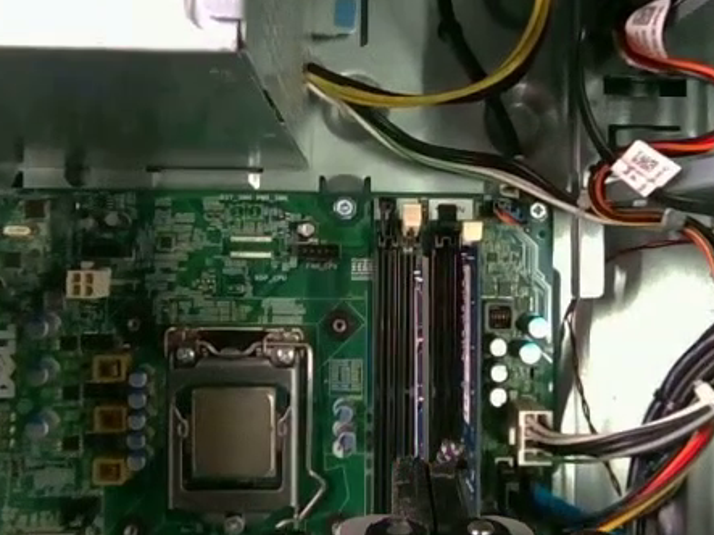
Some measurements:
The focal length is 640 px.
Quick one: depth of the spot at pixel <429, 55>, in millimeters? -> 246
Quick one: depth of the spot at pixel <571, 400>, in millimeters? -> 251
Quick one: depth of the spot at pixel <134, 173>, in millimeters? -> 242
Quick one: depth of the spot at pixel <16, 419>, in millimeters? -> 239
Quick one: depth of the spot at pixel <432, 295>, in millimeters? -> 232
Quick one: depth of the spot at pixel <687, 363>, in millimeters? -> 195
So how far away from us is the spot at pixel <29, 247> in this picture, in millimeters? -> 237
